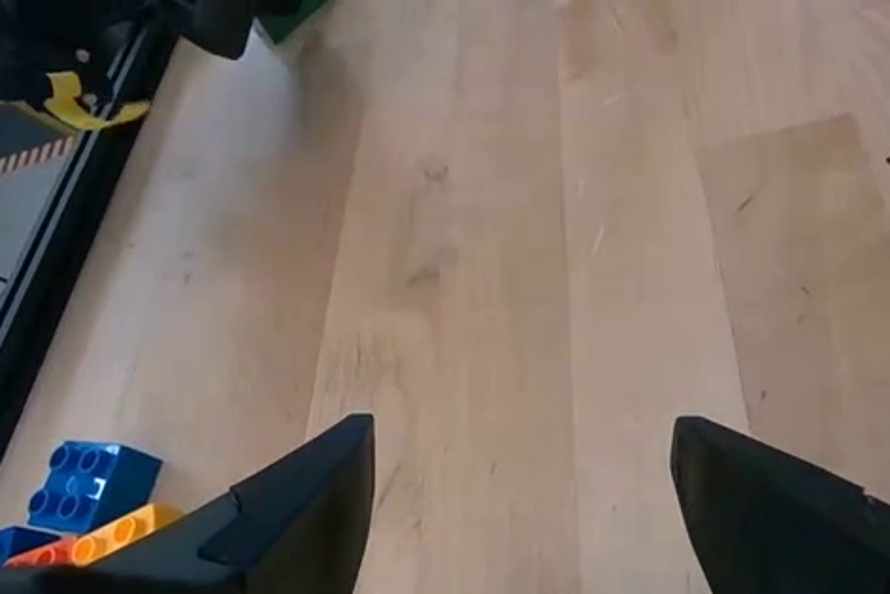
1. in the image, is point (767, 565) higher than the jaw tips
no
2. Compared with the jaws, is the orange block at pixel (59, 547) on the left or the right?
left
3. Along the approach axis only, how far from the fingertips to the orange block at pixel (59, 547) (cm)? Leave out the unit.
6.8
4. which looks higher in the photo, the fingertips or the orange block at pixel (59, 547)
the fingertips
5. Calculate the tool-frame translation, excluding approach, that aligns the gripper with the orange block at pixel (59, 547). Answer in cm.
left 14.7, down 7.6
